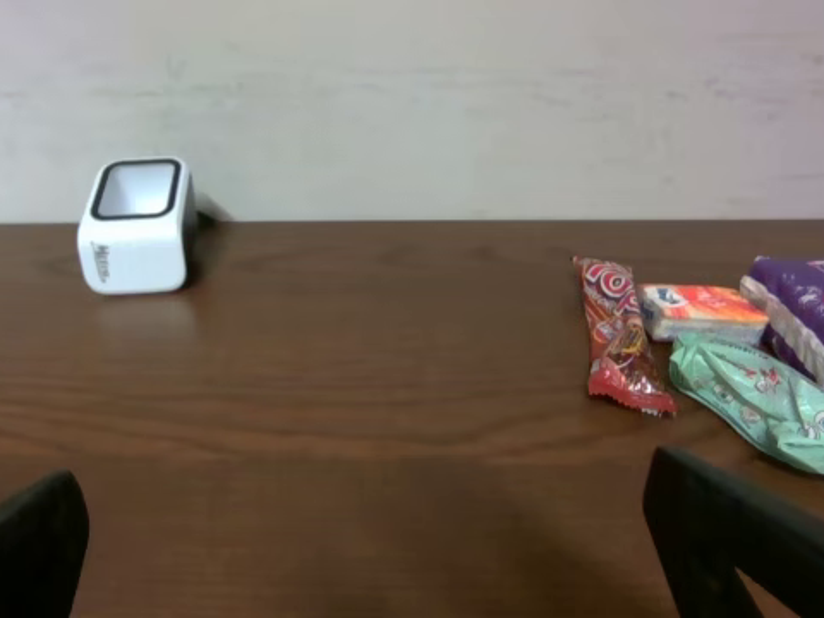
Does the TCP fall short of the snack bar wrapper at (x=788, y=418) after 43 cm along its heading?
No.
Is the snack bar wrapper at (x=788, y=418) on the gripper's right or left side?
That's right.
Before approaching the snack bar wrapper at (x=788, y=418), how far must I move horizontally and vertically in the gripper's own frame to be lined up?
Move the gripper 23.6 cm to the right and 10.8 cm down.
